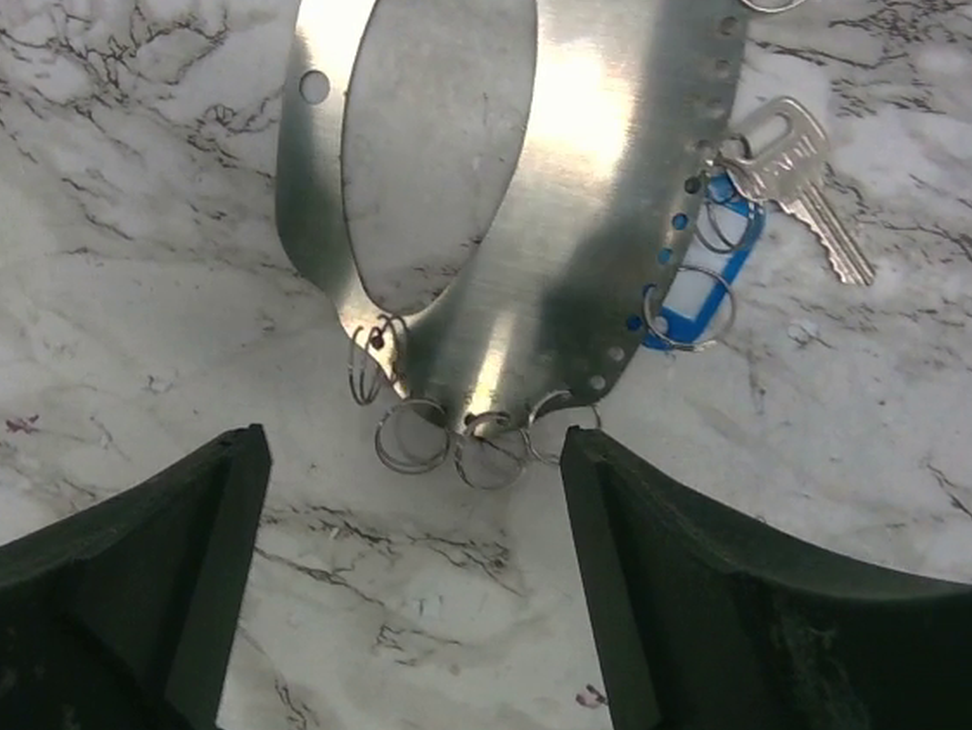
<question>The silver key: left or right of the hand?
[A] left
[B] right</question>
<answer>B</answer>
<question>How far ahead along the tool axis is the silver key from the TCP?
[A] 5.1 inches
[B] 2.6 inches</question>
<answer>B</answer>
